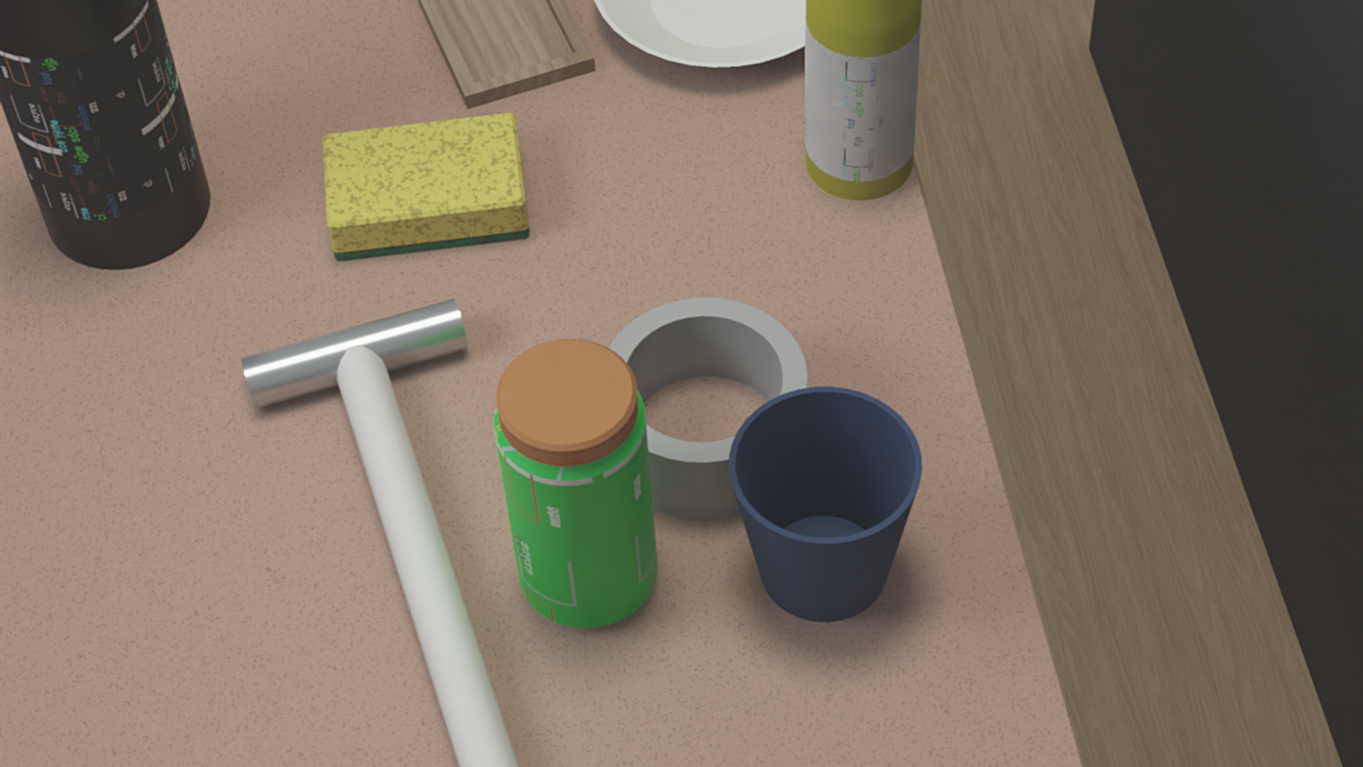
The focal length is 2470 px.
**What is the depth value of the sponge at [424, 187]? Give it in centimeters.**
Approximately 128.3 cm.

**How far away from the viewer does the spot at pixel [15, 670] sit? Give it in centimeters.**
Approximately 114.8 cm.

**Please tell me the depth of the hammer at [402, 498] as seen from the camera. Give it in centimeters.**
Approximately 116.8 cm.

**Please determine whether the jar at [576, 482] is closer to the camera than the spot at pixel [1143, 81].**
Yes.

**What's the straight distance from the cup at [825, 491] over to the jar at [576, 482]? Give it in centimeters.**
Approximately 16.1 cm.

